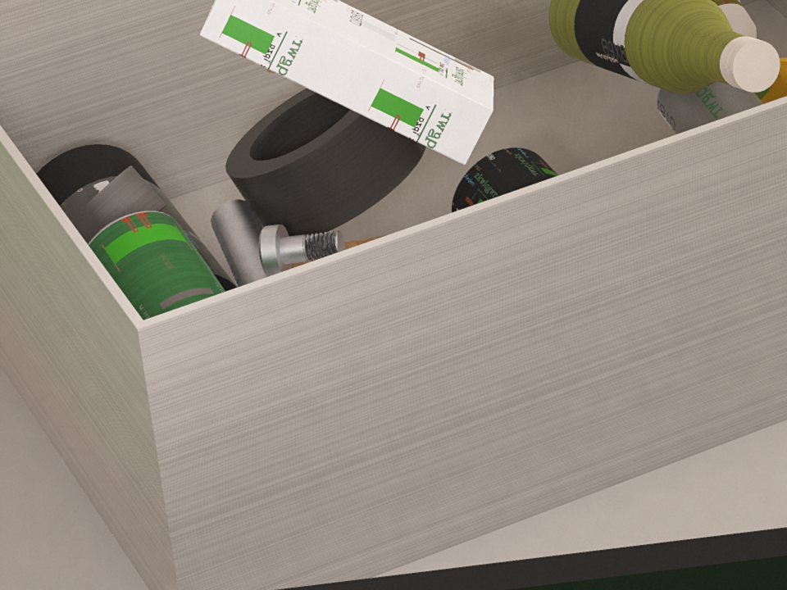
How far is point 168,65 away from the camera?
7.369 ft

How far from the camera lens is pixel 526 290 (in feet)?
6.351

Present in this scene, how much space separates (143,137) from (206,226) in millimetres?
69

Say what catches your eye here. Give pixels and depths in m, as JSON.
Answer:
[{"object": "cylinder", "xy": [124, 197], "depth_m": 2.087}, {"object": "bottle", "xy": [663, 43], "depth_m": 2.108}]

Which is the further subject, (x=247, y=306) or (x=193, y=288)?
(x=193, y=288)

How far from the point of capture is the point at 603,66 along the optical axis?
86.82 inches

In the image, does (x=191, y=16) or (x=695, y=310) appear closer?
(x=695, y=310)

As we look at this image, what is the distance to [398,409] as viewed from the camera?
1940 mm

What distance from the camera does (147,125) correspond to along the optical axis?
2264 mm

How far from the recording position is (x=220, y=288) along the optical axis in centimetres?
199.2

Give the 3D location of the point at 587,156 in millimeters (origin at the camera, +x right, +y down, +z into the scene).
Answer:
(124, -89, 2302)

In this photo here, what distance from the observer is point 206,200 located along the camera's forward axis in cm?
229.8

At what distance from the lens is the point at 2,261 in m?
2.079

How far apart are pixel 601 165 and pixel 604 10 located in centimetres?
28.2

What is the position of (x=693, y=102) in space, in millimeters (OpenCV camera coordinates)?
(182, -117, 2177)

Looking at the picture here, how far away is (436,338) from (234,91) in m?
0.405

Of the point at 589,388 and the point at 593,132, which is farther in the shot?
the point at 593,132

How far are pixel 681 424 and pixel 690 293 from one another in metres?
0.090
